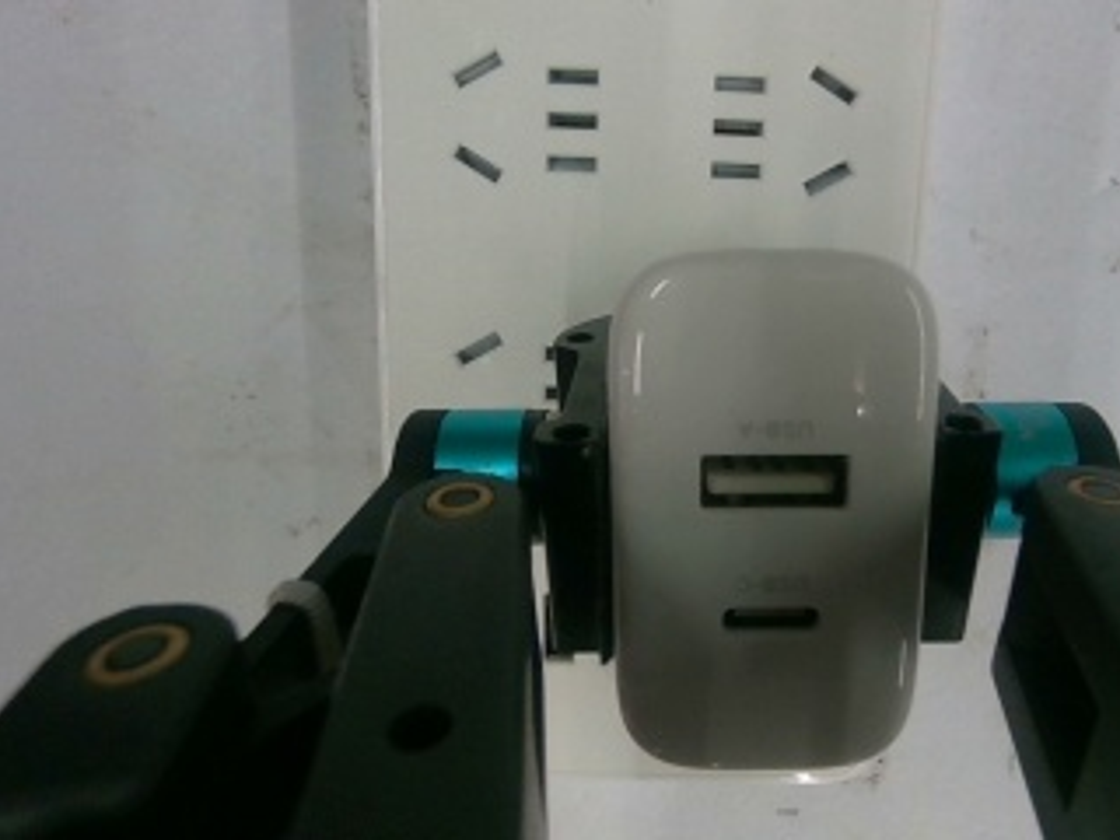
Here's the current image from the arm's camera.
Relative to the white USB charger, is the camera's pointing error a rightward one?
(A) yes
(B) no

B

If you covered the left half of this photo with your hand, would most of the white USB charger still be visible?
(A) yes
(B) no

A

